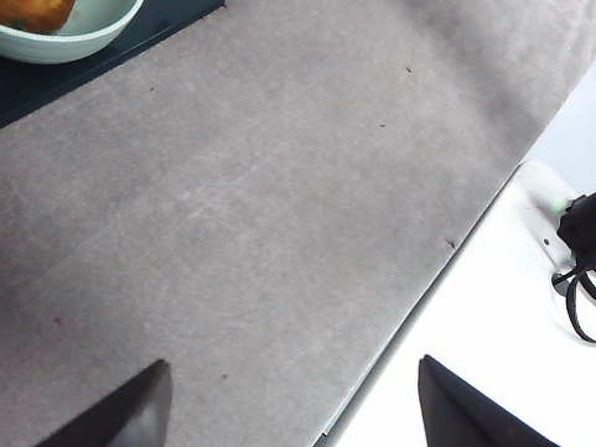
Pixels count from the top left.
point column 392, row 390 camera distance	357 millimetres
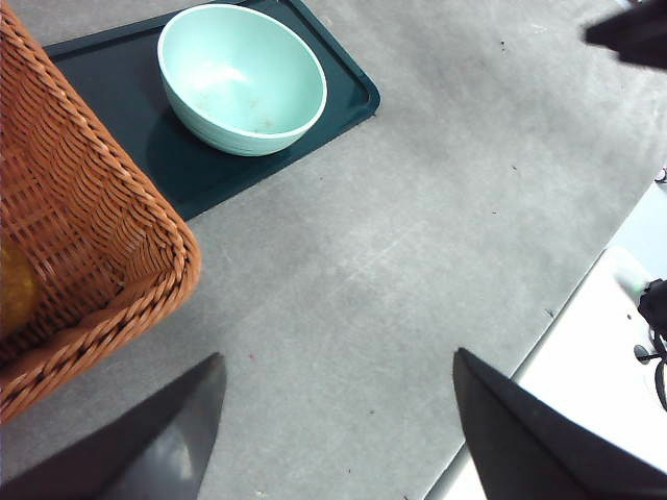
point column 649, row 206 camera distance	579 millimetres
